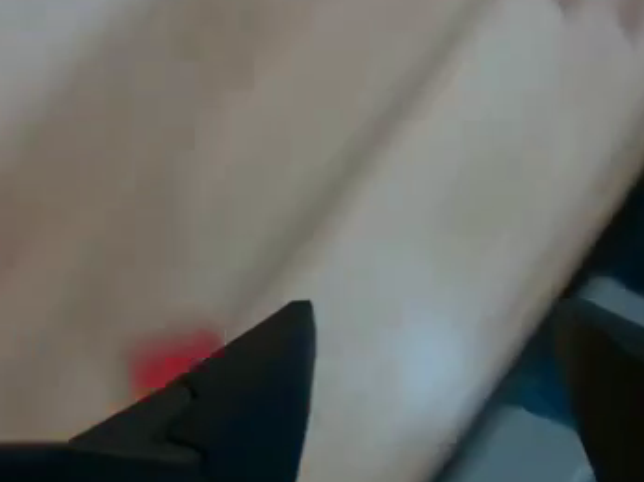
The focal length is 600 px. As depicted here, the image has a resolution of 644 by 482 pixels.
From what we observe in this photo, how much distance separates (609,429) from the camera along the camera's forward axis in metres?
0.083

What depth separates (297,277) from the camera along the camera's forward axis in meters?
0.242

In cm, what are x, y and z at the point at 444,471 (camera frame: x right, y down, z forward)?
(6.3, 11.8, 30.5)

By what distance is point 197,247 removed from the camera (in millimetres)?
221

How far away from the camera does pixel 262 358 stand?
0.082 metres

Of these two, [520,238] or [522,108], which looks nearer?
[522,108]

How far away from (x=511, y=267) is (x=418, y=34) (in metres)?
0.123

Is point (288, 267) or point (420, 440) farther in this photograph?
point (420, 440)

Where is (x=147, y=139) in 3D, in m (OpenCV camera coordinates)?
(-0.057, -0.034, 0.204)

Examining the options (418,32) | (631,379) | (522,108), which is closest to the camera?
(631,379)

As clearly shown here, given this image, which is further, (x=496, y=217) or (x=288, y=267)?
(x=496, y=217)

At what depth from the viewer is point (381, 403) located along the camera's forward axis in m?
0.277

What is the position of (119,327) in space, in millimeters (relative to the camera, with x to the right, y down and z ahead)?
(-70, 30, 217)

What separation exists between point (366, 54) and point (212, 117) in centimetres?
6.4

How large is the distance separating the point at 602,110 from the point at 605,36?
0.118 ft

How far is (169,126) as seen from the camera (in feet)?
0.676

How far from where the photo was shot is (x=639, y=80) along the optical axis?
0.296m

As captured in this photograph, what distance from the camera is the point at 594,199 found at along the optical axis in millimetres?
304

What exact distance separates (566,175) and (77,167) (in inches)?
8.69

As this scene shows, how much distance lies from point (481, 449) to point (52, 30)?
269mm

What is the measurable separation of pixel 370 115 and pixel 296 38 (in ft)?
0.138

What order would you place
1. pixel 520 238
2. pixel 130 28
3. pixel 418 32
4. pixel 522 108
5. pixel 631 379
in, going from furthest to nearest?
pixel 520 238 → pixel 522 108 → pixel 418 32 → pixel 130 28 → pixel 631 379

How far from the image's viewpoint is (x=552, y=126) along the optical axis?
27.8cm
